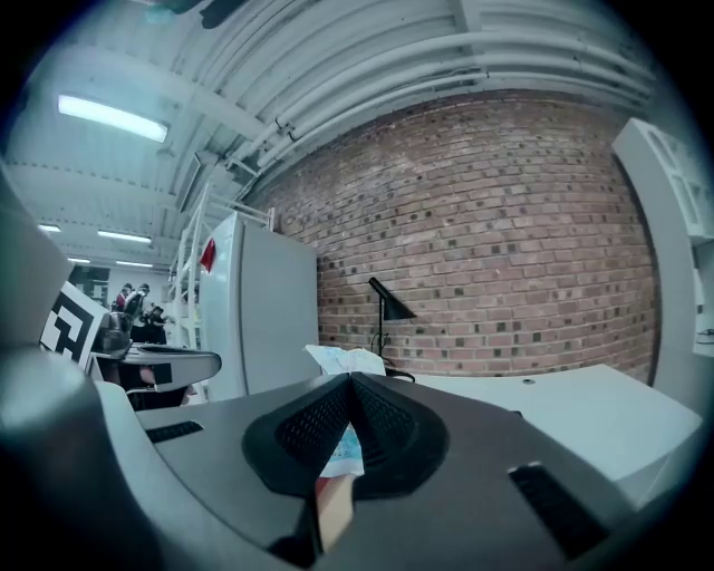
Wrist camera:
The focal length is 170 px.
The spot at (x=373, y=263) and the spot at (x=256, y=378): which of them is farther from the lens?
spot at (x=373, y=263)

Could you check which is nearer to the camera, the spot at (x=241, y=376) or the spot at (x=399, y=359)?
spot at (x=241, y=376)

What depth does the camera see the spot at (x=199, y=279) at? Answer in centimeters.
75.3

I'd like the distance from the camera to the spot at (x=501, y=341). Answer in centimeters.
57.3

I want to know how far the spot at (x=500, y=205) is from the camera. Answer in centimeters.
59.3

